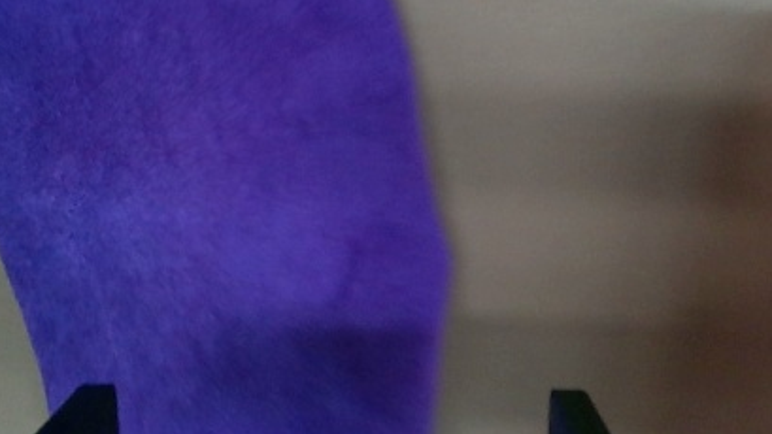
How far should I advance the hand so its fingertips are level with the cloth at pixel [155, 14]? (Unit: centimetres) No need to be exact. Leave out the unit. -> 6
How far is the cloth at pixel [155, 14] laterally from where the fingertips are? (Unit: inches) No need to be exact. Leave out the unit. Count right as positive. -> -2
